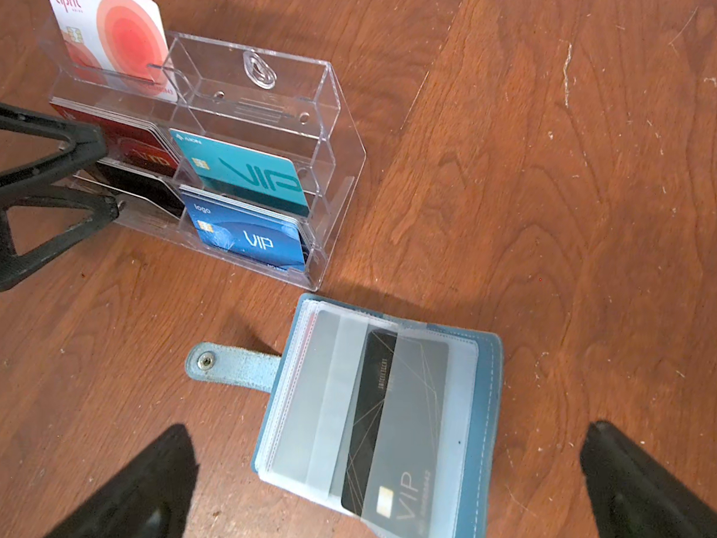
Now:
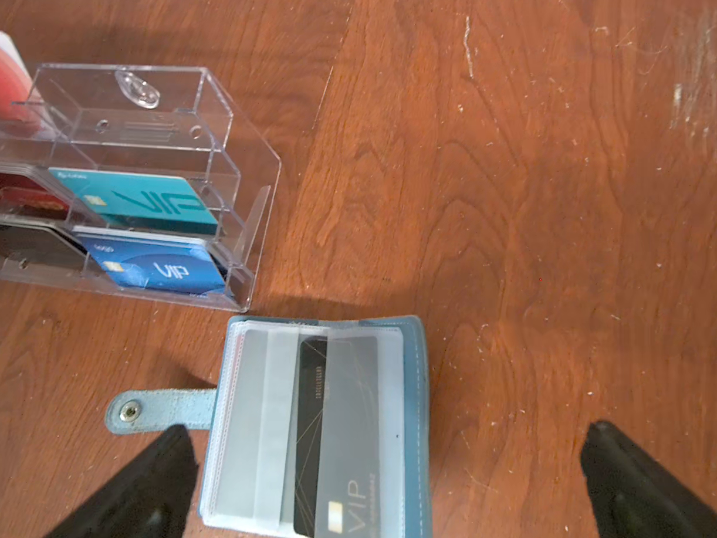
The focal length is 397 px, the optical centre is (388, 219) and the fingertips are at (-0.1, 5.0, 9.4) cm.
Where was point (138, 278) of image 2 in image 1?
[224, 241]
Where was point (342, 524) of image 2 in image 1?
[391, 510]
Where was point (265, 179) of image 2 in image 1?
[350, 170]
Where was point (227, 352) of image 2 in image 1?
[297, 326]
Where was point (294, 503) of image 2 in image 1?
[344, 479]
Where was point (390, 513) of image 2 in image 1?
[442, 511]
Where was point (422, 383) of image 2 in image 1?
[494, 399]
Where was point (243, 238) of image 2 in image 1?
[325, 222]
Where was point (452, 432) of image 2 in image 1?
[498, 448]
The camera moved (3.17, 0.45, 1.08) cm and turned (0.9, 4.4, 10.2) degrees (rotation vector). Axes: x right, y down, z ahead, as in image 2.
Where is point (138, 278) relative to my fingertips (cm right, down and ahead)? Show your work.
Same point in image 1: (224, 241)
Lens distortion: small
Without the rotation = (224, 241) rotated by (-0.9, -4.4, -10.2) degrees = (194, 281)
Shift in x = 194 - 138 = 56 px
Pixels from centre = 194 - 388 = -194 px
Depth = (focal length * move right - pixels from centre * move ahead) / shift = (397 * 3.17 - (-194) * 1.08) / 56 = (1258.49 - (-209.52)) / 56 = 1468.01 / 56 = 26.2 cm
Right of the camera: about -16.5 cm
Down from the camera: about 3.7 cm
From the fingertips = (right, down, depth) - fingertips = (-16.5, 3.7, 26.2) - (-0.1, 5.0, 9.4) = (-16.4, -1.3, 16.8) cm
Between the fingers? no
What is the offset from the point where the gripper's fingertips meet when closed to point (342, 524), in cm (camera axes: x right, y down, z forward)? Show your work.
Same point in image 1: (391, 510)
Lens distortion: small
Without the rotation = (391, 510) rotated by (-0.9, -4.4, -10.2) degrees = (413, 516)
Shift in x = 413 - 342 = 71 px
Pixels from centre = 413 - 388 = 25 px
Depth = (focal length * move right - pixels from centre * move ahead) / shift = (397 * 3.17 - 25 * 1.08) / 71 = (1258.49 - 27) / 71 = 1231.49 / 71 = 17.3 cm
Right of the camera: about -2.0 cm
Down from the camera: about 12.5 cm
From the fingertips = (right, down, depth) - fingertips = (-2.0, 12.5, 17.3) - (-0.1, 5.0, 9.4) = (-1.9, 7.5, 7.9) cm
Between the fingers? no
